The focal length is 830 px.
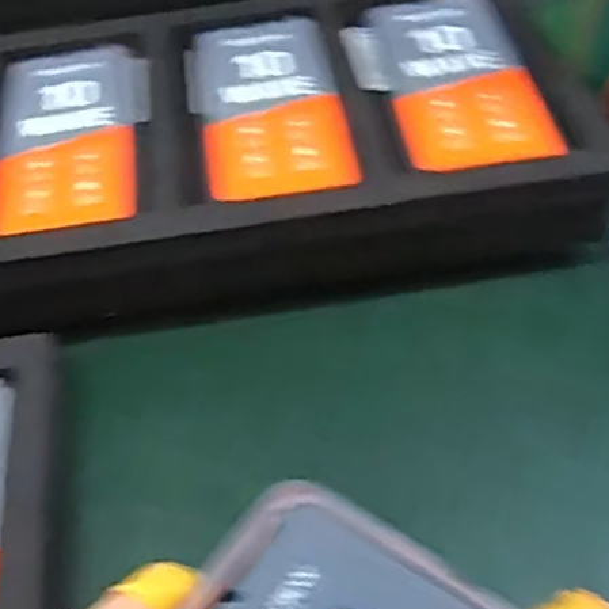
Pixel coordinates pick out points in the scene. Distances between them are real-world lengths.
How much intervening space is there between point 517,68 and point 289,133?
0.147m

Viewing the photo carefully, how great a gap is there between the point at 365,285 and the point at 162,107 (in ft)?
0.548

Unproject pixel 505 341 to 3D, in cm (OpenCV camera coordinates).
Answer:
(11.1, 1.9, 47.8)

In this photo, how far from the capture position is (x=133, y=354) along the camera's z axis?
18.03 inches

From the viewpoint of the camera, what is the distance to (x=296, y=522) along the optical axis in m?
0.256

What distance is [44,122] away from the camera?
497mm

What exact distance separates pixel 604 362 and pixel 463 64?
0.636 feet

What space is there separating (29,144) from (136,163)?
7.2 centimetres

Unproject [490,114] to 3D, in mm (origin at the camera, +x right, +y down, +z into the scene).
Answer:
(105, -109, 473)

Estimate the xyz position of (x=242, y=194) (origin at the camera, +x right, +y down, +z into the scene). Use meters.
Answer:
(-0.034, -0.061, 0.447)

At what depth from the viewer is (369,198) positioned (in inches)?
17.12

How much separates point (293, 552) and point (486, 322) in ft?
0.841

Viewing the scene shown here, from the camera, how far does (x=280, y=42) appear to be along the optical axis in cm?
53.4

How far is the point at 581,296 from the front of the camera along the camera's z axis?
1.569ft

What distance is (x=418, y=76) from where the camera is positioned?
1.643 ft

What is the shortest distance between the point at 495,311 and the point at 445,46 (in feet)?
0.559

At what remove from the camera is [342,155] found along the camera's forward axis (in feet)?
1.505

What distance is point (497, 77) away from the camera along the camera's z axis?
0.497 m
